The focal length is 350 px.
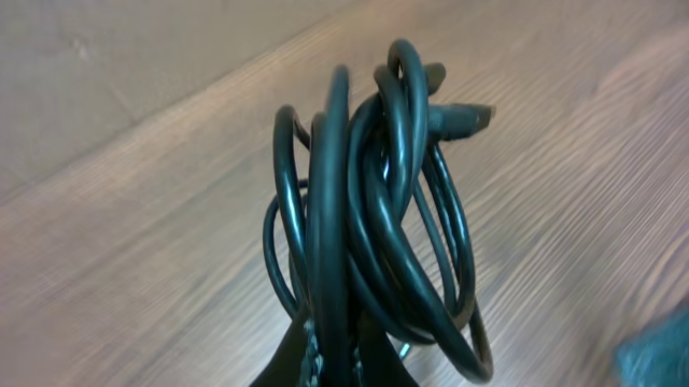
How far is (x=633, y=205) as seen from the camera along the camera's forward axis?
362mm

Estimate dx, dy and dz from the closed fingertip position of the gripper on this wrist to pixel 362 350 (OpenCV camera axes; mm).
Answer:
(4, -4, -29)

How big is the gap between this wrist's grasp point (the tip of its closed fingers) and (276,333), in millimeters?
256

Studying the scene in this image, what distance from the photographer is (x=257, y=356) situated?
0.315m

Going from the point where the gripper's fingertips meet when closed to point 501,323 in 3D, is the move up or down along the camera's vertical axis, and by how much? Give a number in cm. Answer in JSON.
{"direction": "down", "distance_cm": 8.3}

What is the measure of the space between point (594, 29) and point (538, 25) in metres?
0.077

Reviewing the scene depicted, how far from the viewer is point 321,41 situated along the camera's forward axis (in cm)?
53.9

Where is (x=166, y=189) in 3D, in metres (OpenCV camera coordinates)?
(-0.215, -0.005, 0.417)

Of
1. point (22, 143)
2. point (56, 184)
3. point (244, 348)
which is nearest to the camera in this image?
point (244, 348)

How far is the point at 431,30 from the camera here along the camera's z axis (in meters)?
0.534

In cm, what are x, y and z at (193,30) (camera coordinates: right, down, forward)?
(-19.7, -21.1, 44.9)

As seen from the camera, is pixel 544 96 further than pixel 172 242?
Yes

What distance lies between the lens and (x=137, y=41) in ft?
1.360

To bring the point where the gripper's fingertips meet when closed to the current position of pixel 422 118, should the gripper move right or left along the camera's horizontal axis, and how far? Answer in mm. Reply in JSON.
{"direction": "right", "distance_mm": 21}

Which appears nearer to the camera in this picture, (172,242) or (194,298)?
(194,298)

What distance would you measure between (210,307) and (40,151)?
302 millimetres

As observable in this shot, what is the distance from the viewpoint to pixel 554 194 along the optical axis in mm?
375

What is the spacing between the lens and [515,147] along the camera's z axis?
1.348 feet

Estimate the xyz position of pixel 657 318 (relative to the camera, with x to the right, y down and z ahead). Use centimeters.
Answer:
(27.5, 11.0, 30.6)

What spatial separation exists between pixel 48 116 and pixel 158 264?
226mm

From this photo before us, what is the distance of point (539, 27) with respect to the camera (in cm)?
51.9

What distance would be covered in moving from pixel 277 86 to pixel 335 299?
46.6 centimetres

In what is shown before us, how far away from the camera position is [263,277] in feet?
1.155

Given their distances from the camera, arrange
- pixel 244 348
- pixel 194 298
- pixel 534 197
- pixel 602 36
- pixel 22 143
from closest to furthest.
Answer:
pixel 244 348
pixel 194 298
pixel 534 197
pixel 22 143
pixel 602 36

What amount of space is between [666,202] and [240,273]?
0.448m

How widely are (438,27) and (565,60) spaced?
18.6 cm

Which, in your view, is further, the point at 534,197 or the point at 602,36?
the point at 602,36
